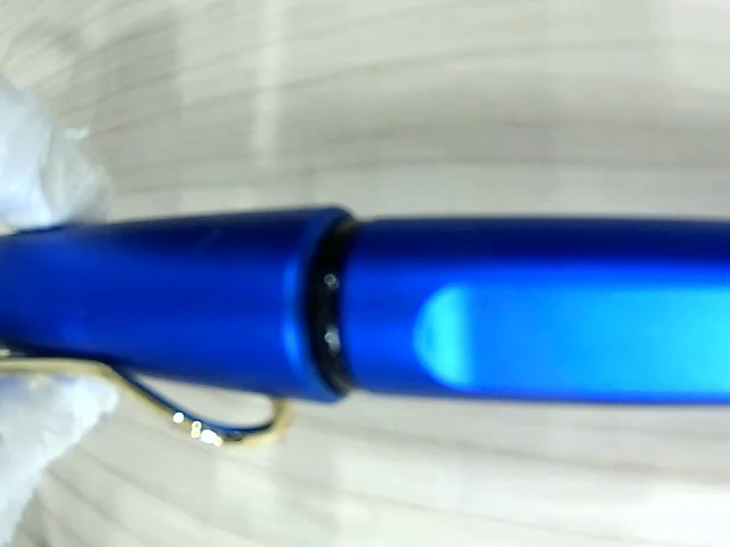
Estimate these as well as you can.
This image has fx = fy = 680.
Input: From where this photo was taken, how far away is the point at (532, 446)?
Output: 6.1 centimeters.
Input: Is the camera more than 10 centimeters away from the point at (396, 140)? Reply YES or NO.
Output: NO.
Input: what depth is the point at (400, 161) at
Output: 6.5 centimeters.
Input: Distance of the point at (440, 421) from the lens?
Output: 6.6 centimeters.
Input: How far off is the point at (688, 100) from whoever took this picture?
Output: 4.9 centimeters.
